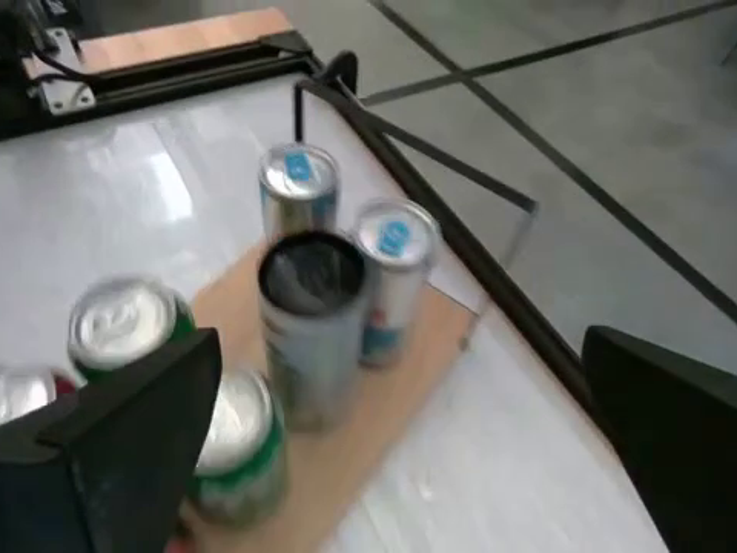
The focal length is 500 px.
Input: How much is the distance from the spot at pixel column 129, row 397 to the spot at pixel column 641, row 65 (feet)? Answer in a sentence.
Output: From the spot at pixel column 129, row 397 to the spot at pixel column 641, row 65 it is 10.2 feet.
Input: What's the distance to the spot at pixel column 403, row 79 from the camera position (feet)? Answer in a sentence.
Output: The estimated depth of the spot at pixel column 403, row 79 from the camera is 7.7 feet.
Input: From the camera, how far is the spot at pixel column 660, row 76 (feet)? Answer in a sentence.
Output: The estimated depth of the spot at pixel column 660, row 76 from the camera is 8.3 feet.
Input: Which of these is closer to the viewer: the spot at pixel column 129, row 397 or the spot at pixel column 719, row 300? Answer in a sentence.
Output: Of the spot at pixel column 129, row 397 and the spot at pixel column 719, row 300, the camera is closer to the spot at pixel column 129, row 397.
